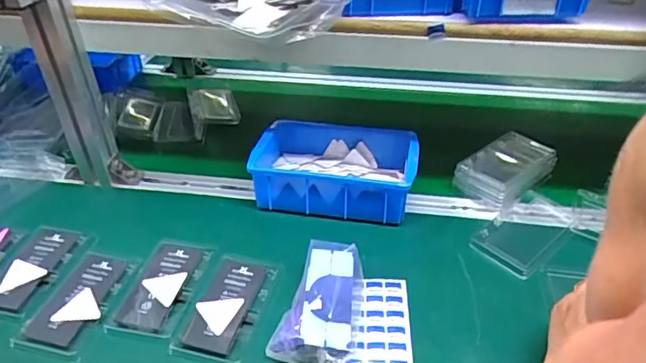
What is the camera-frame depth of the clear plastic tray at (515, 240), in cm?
59.1
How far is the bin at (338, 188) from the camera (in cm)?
64.6
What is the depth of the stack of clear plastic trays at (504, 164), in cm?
65.8
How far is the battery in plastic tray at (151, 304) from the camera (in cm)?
53.6
